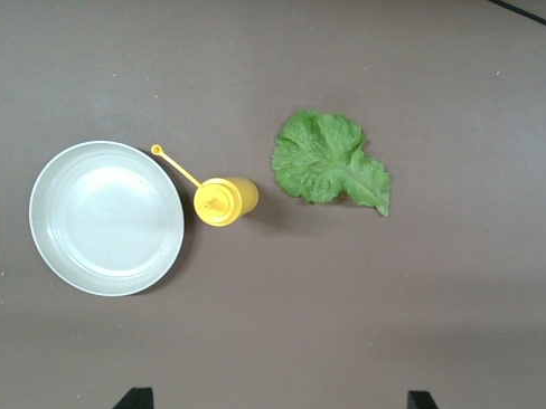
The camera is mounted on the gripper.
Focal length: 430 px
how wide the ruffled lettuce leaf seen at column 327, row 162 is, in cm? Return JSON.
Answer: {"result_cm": 14.6}
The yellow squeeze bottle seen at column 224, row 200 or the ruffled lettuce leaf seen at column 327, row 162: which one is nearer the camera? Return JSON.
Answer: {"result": "yellow squeeze bottle"}
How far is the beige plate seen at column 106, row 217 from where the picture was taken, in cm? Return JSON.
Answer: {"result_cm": 56.5}
